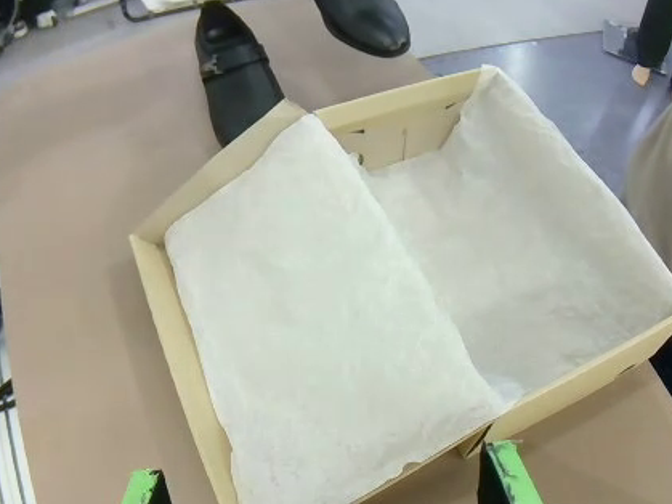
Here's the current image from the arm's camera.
- Please identify which of the surface at (2, 471) and the surface at (215, 456) is nearest the camera. Answer in a sentence.
- The surface at (215, 456) is nearer the lens.
- Of the surface at (175, 82) and the surface at (425, 0), which one is farther from the camera? Answer in a sentence.
- The more distant is the surface at (425, 0).
- Depth of the surface at (156, 73) from the viewer? Tell me briefly.
- Somewhere near 78.5cm.
- Please tell me the depth of the surface at (591, 20) as seen from the camera. Tell me briefly.
- 258.7cm from the camera.
- From the camera, how far is the surface at (130, 304)? Answer in a sentence.
- The depth is 56.2cm.
- What's the distance between the surface at (591, 20) and the surface at (175, 82)? Tell me briefly.
- 253.7cm
